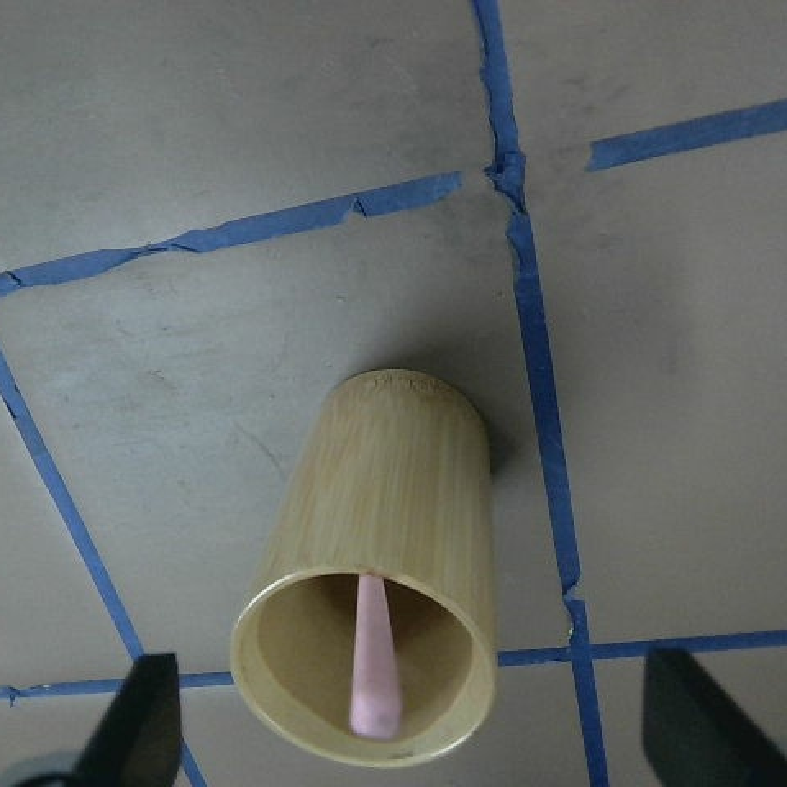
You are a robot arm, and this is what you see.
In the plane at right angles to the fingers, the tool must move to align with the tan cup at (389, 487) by 0.000 meters left and 0.021 meters up.
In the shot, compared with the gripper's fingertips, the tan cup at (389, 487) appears higher.
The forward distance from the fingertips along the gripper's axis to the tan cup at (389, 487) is 0.084 meters.
